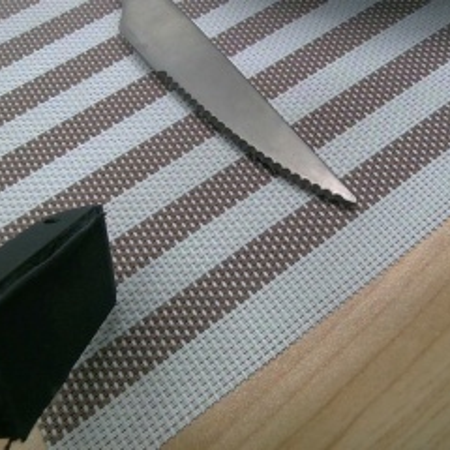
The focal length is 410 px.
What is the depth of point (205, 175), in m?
0.112
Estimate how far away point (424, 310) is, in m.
0.095
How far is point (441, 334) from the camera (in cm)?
9.2
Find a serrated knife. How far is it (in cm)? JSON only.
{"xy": [237, 104], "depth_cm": 11.8}
